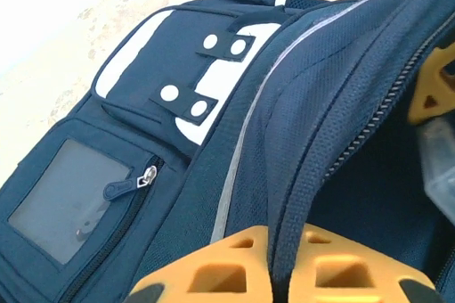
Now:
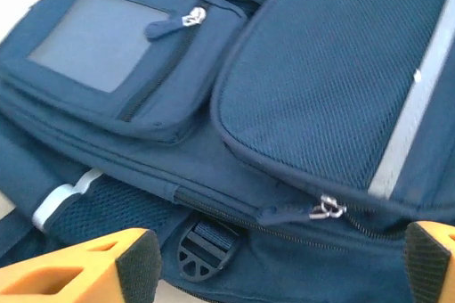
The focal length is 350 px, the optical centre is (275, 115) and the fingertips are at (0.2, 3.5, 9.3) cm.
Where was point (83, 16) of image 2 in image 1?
[60, 171]
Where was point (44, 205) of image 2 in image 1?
out of view
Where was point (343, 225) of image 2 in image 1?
out of view
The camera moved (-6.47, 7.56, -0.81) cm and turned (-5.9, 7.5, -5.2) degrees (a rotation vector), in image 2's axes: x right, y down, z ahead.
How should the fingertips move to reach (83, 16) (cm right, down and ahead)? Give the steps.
Same point in image 1: (60, 171)
Lens distortion: small
Without the rotation = (60, 171) rotated by (5.9, -7.5, 5.2) degrees = (-10, 115)
Parallax in y = 115 - 16 = 99 px
Pixels from centre = 115 - 115 = 0 px
Depth = (focal length * move down - pixels from centre * move ahead) / parallax = (350 * 7.56 - 0 * (-0.81)) / 99 = (2646 - 0) / 99 = 2646 / 99 = 26.7 cm
Right of the camera: about -14.8 cm
Down from the camera: about -7.6 cm
From the fingertips = (right, down, depth) - fingertips = (-14.8, -7.6, 26.7) - (0.2, 3.5, 9.3) = (-15.0, -11.1, 17.4) cm
Between the fingers? no
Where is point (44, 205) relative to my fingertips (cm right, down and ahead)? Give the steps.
Same point in image 1: out of view, so can't triangulate
Estimated depth: about 20.3 cm
Right of the camera: about -13.6 cm
Down from the camera: about 5.3 cm
From the fingertips = (right, down, depth) - fingertips = (-13.6, 5.3, 20.3) - (0.2, 3.5, 9.3) = (-13.8, 1.8, 11.0) cm
Between the fingers? no
